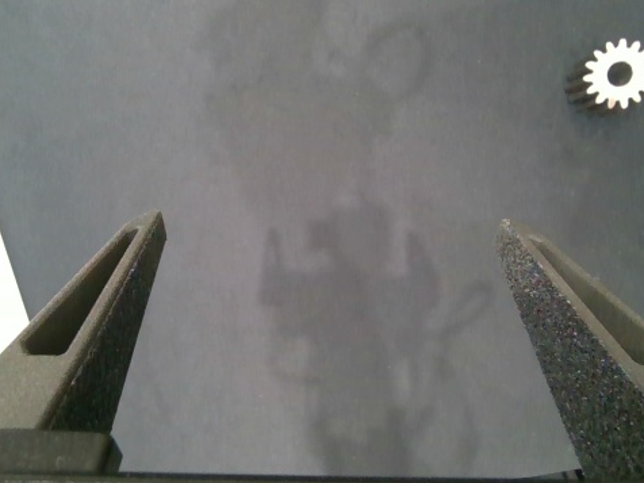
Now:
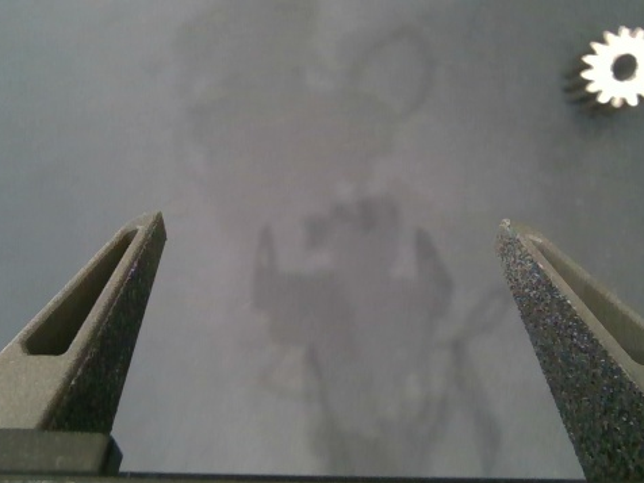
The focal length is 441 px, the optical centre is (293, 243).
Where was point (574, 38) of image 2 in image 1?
[578, 45]
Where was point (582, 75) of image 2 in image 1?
[583, 78]
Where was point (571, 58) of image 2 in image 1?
[575, 63]
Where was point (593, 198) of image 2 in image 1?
[584, 190]
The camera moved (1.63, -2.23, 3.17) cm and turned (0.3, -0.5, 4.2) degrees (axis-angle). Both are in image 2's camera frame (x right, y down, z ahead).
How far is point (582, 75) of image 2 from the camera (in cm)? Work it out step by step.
Same point in image 1: (583, 78)
Lens distortion: small
Without the rotation = (583, 78) rotated by (-0.3, 0.5, -4.2) degrees = (575, 59)
Parallax in y = 59 - 75 = -16 px
Pixels from centre = 59 - 243 = -184 px
Depth = (focal length * move down - pixels from centre * move ahead) / parallax = (441 * (-2.23) - (-184) * 3.17) / (-16) = (-983.43 - (-583.28)) / (-16) = -400.15 / (-16) = 25.0 cm
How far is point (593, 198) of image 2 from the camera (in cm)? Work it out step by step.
Same point in image 1: (584, 190)
Lens distortion: small
Without the rotation = (584, 190) rotated by (-0.3, 0.5, -4.2) degrees = (585, 171)
Parallax in y = 171 - 198 = -27 px
Pixels from centre = 171 - 243 = -72 px
Depth = (focal length * move down - pixels from centre * move ahead) / parallax = (441 * (-2.23) - (-72) * 3.17) / (-27) = (-983.43 - (-228.24)) / (-27) = -755.19 / (-27) = 28.0 cm
